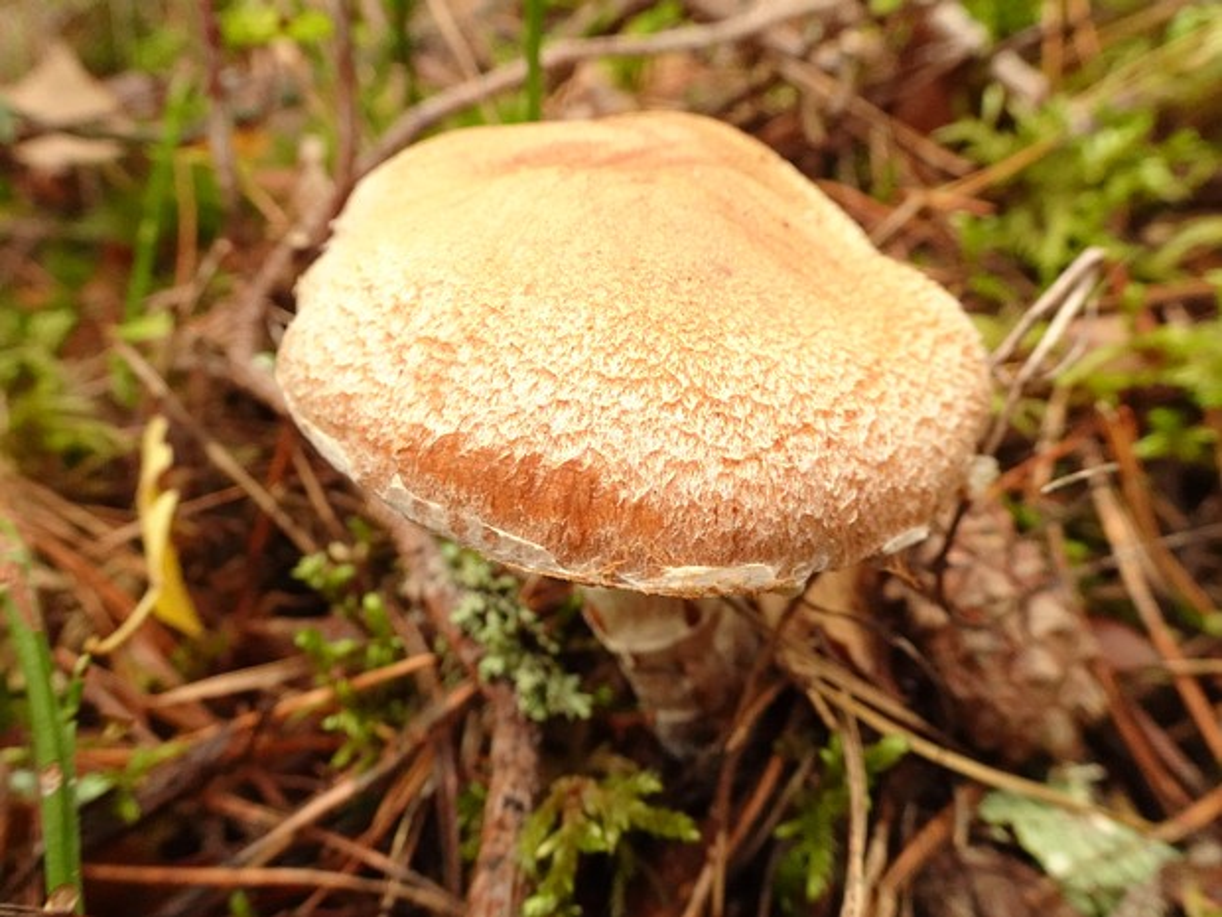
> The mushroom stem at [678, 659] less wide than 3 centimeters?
Yes.
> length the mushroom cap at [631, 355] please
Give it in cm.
7
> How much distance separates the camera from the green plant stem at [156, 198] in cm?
20
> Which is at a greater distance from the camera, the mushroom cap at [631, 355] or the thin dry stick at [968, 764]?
thin dry stick
